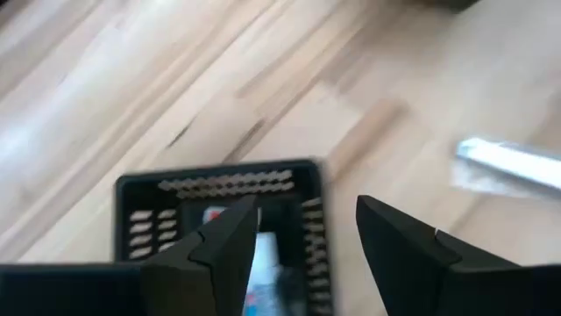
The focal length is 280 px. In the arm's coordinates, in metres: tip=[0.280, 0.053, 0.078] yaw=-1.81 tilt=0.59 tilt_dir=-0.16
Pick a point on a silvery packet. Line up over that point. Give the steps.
Silvery packet: at (508, 162)
Spot straight below the gripper: (306, 216)
Gap right in the picture ≈ 0.130 m
Gap up in the picture ≈ 0.034 m
Picture right, in the arm's axes = (cos(yaw), sin(yaw)) = (cos(-1.81), sin(-1.81)) = (-0.237, -0.972)
Picture up, in the arm's axes = (-sin(yaw), cos(yaw)) = (0.972, -0.237)
Move = gap right · picture right + gap up · picture up = 0.130 · (-0.237, -0.972) + 0.034 · (0.972, -0.237) = (0.002, -0.134) m
New position = tip + move = (0.280, 0.053) + (0.002, -0.134) = (0.282, -0.081) m
Length of the move = √(0.002² + (-0.134)²) = 0.134 m
Lined up before the move (within 0.02 m)? 0.134 ≥ 0.02, so no
